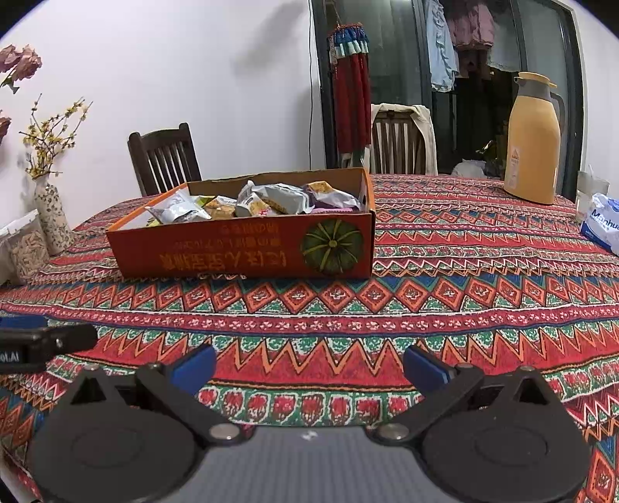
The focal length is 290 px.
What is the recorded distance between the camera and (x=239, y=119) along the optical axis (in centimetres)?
173.6

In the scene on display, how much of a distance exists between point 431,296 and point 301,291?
0.123m

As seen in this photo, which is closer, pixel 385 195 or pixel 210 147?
pixel 385 195

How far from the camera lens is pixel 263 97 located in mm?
1661

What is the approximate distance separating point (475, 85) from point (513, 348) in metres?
3.863

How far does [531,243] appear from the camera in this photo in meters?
0.324

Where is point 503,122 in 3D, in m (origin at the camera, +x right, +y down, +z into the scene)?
(2.551, -2.071, 2.734)

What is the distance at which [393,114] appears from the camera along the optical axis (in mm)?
1410

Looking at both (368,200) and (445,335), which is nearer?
(445,335)

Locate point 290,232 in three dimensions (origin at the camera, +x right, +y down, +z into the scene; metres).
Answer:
(-0.019, -0.043, 0.262)

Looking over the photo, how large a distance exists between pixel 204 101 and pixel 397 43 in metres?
1.406

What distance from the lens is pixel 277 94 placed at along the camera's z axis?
1654 mm

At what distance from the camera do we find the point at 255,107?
1.700m

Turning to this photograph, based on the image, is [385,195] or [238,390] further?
[385,195]

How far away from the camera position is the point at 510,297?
0.767 feet

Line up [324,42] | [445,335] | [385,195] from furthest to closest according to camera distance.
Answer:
[324,42] > [385,195] > [445,335]

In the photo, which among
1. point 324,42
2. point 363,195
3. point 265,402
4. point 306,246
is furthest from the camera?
point 324,42

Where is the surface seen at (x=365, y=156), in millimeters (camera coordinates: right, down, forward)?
(300, -678, 1469)

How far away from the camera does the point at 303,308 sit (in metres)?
0.252

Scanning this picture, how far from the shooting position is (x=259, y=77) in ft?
5.199

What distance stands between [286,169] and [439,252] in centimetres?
181.6

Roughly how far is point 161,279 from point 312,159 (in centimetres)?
181.0

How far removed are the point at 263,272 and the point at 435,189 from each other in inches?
17.74
